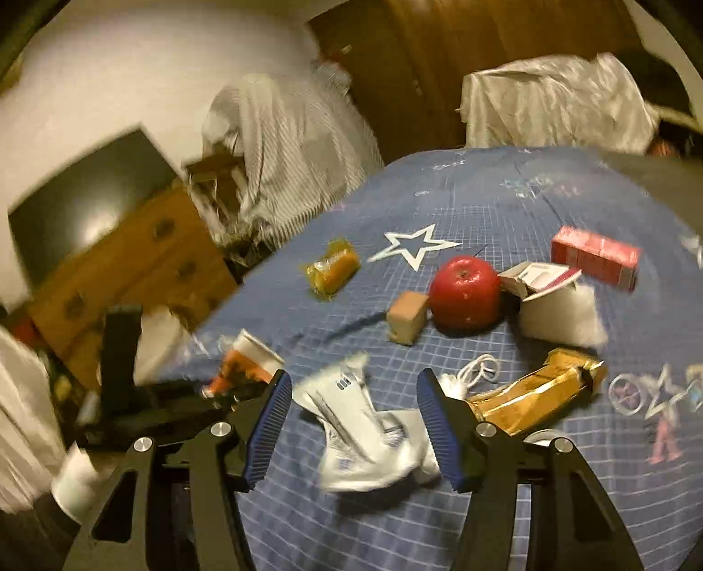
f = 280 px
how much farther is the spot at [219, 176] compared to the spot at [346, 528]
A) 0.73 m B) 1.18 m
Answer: B
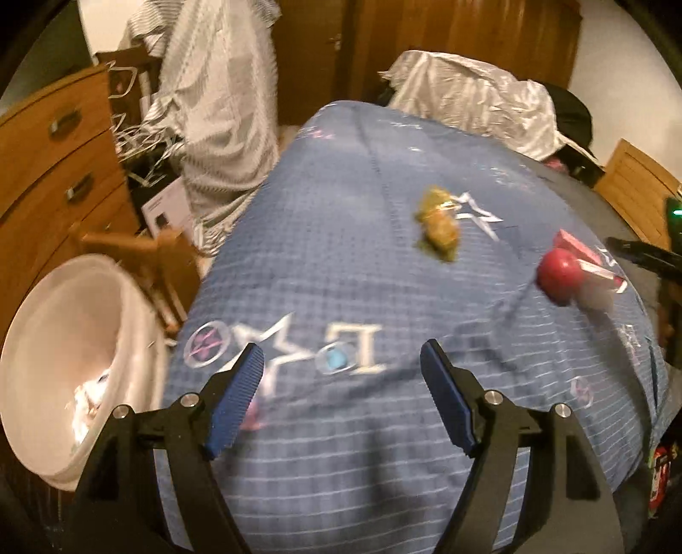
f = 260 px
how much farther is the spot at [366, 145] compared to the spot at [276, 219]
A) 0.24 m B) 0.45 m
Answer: A
